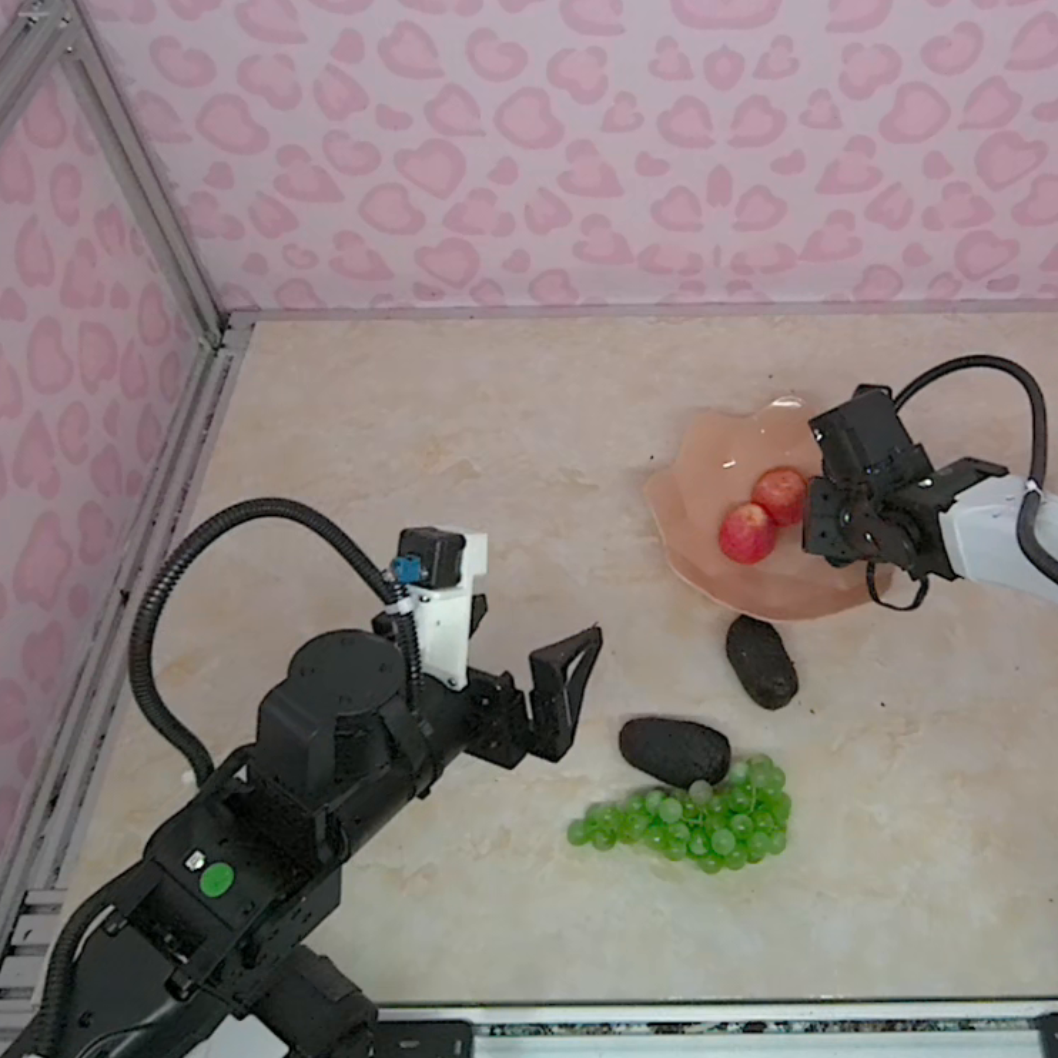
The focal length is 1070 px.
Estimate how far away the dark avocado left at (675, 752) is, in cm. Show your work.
Actual span ≈ 9.4 cm
Edges: (620, 738), (730, 766)
Apparent span = √((730 − 620)² + (766 − 738)²) = 114 px
Distance = focal length × actual span ÷ apparent span = 1070 × 9.4 ÷ 114 = 88.2 cm
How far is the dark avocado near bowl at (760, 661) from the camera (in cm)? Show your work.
Actual span ≈ 8.9 cm
Edges: (739, 612), (781, 710)
Apparent span = √((781 − 739)² + (710 − 612)²) = 107 px
Distance = focal length × actual span ÷ apparent span = 1070 × 8.9 ÷ 107 = 89.0 cm
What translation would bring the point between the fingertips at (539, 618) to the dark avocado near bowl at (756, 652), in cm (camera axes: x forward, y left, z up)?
18.9, -16.3, -6.7
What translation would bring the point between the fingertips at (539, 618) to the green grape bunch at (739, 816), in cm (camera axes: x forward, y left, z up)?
8.7, -14.2, -16.8
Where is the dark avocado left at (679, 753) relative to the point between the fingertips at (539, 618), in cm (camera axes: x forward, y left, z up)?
13.1, -9.7, -13.5
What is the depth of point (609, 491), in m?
1.082
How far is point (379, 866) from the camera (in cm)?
84.5
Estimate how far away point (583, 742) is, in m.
0.910
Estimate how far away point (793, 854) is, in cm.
85.6
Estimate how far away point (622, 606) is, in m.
0.998
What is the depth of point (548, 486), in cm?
108.3
